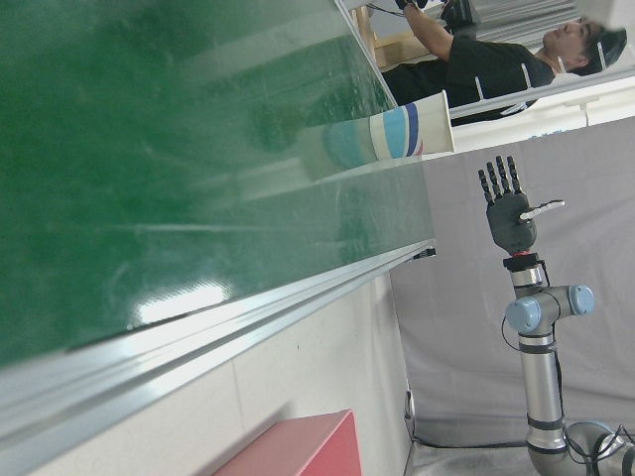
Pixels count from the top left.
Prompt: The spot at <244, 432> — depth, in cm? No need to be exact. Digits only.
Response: 54

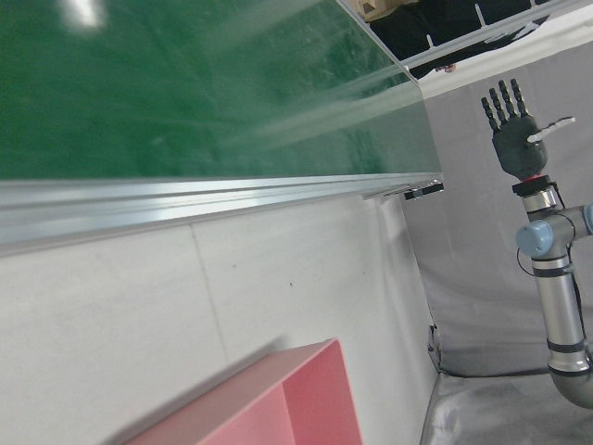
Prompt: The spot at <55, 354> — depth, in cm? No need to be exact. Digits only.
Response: 34

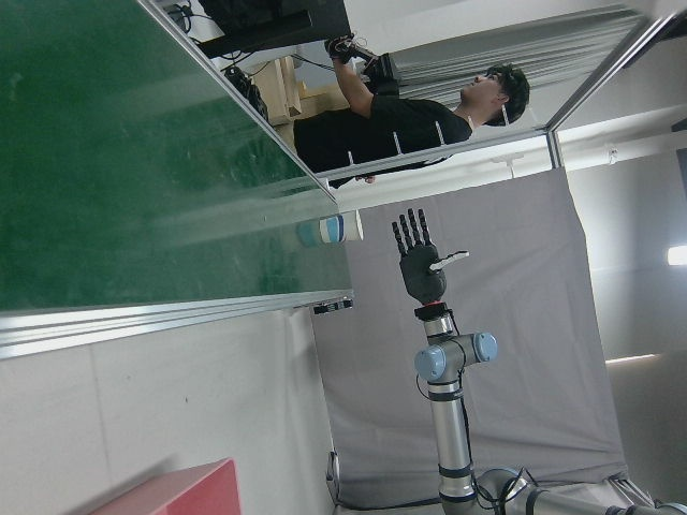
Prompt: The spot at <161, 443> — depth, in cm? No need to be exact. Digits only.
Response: 68

